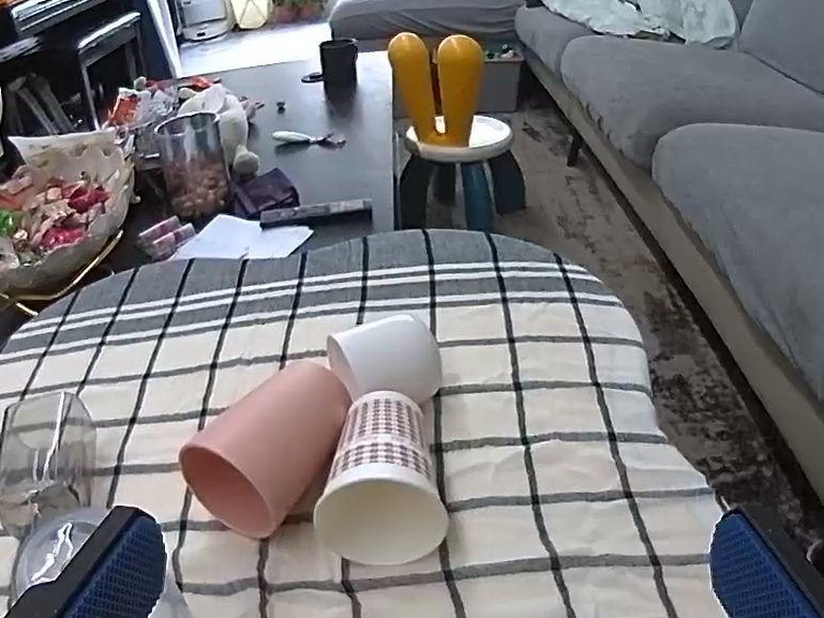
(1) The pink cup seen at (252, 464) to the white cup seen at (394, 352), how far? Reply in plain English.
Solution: Looks like 12.5 cm.
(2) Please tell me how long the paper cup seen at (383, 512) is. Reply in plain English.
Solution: Maybe 10.0 cm.
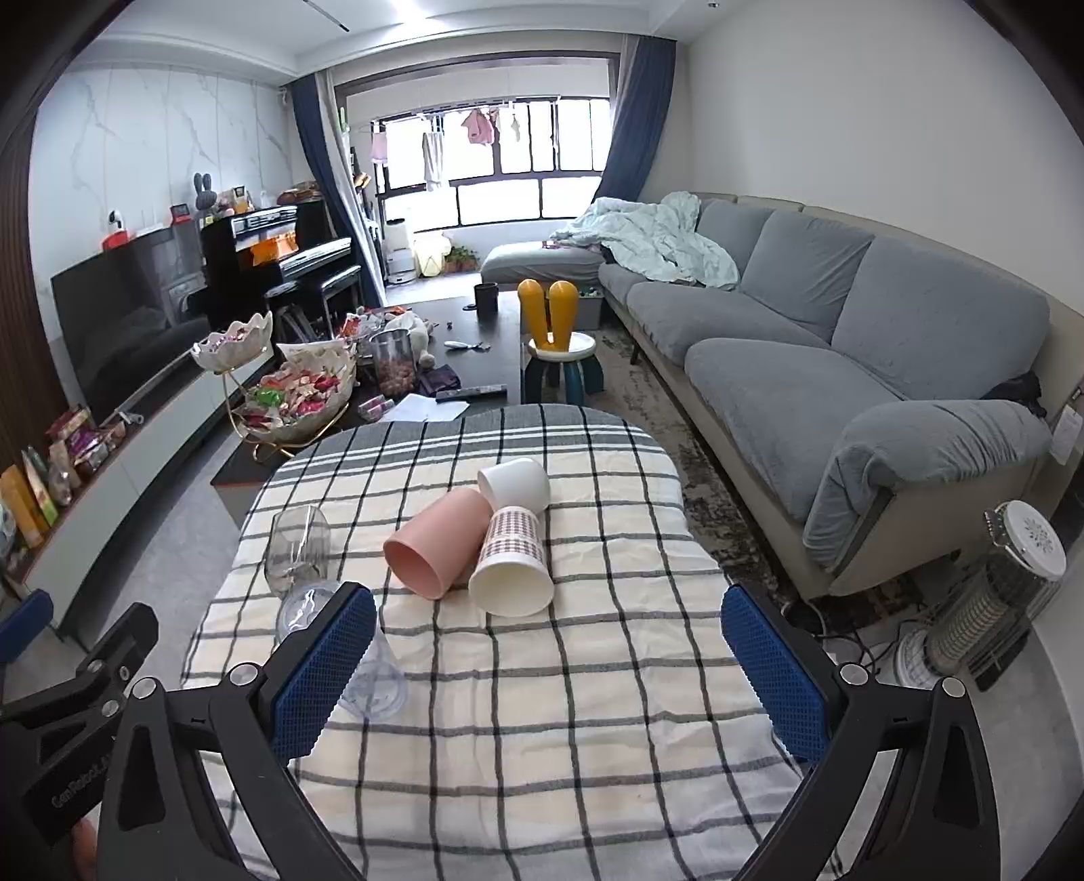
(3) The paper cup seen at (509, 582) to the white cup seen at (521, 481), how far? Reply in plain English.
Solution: Looks like 11.8 cm.
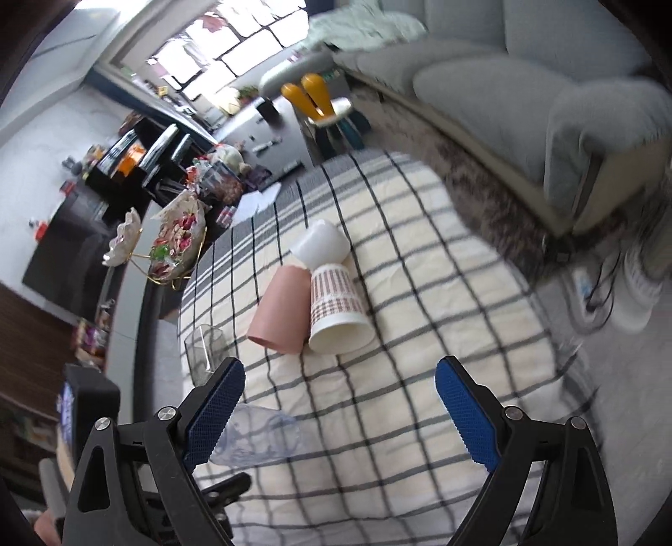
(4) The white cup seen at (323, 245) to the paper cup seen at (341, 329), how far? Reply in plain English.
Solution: Looks like 11.2 cm.
